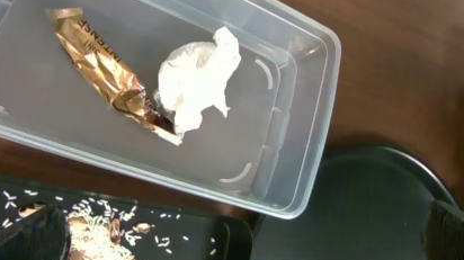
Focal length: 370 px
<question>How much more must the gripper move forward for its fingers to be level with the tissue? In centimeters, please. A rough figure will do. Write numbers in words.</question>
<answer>twenty-six centimetres</answer>
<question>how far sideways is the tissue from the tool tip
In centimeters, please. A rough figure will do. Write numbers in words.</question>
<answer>left five centimetres</answer>
